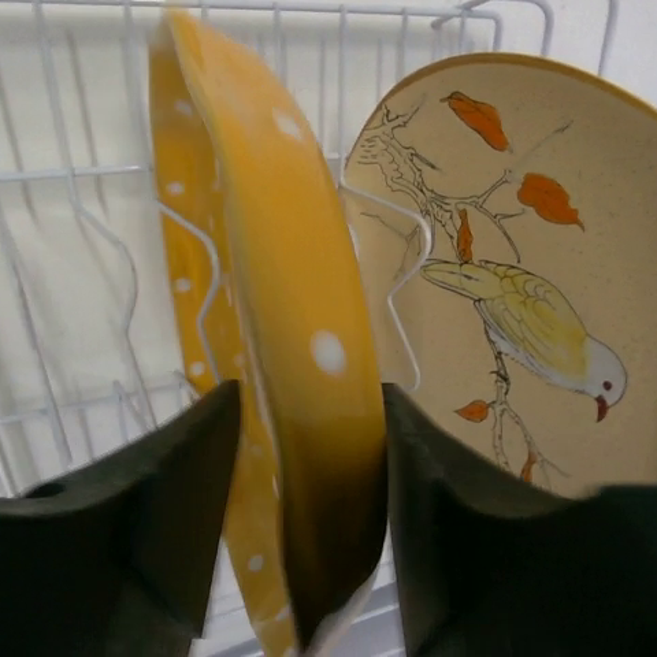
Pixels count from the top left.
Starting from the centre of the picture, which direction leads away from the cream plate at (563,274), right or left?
Left
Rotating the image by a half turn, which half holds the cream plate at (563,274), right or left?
Left
